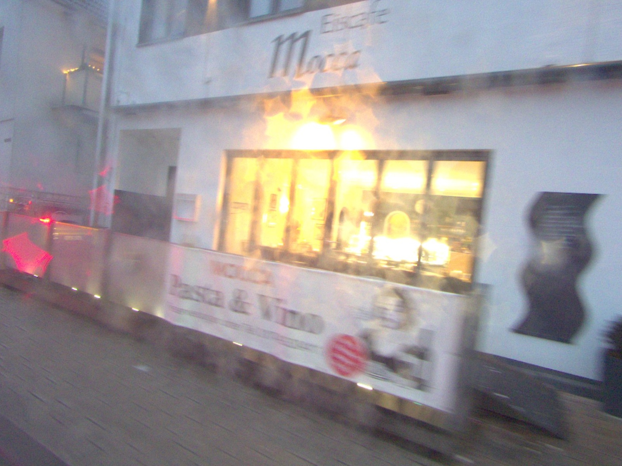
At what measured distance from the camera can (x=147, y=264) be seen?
428 cm

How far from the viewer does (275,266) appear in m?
3.40

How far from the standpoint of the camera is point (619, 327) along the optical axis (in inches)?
148

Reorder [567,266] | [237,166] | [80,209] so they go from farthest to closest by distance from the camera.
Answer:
[80,209] → [237,166] → [567,266]

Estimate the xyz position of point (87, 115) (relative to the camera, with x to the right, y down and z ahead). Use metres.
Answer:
(-6.71, -3.38, 11.49)

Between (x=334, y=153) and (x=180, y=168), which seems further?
(x=180, y=168)

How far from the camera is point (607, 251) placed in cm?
411

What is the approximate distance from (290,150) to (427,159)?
7.09 ft

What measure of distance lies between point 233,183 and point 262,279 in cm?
386

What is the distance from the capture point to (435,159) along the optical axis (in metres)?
5.12

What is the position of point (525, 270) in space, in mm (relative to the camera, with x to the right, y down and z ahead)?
(2456, 419, 4427)

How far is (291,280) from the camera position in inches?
130

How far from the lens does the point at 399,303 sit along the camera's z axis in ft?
9.20

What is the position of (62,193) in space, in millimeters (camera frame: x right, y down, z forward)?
(-8031, -1222, 12305)

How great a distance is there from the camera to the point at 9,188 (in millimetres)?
11171

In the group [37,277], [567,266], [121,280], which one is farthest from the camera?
[37,277]

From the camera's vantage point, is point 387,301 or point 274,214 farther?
point 274,214

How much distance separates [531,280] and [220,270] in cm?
346

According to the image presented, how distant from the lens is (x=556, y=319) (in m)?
4.22

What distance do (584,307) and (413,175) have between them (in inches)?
231

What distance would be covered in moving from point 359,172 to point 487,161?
18.5ft

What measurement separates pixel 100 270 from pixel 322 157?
341cm

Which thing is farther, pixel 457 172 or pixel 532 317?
pixel 457 172
